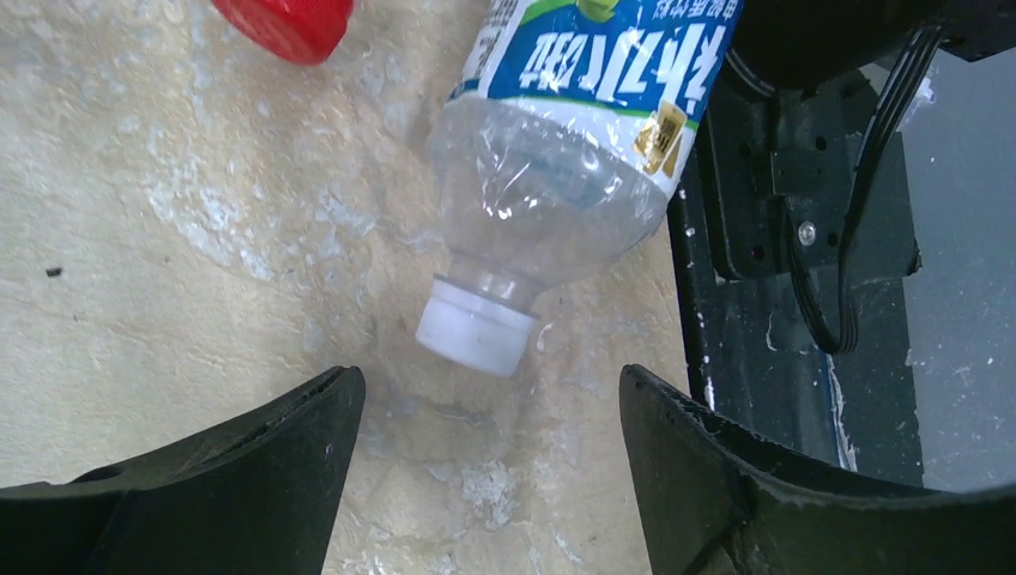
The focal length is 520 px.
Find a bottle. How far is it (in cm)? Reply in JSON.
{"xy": [562, 137], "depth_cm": 11.8}
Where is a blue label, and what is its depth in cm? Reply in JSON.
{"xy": [618, 54], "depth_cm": 12.2}
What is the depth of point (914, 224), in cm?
23.8
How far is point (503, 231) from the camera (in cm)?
12.7
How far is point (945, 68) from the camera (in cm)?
24.6
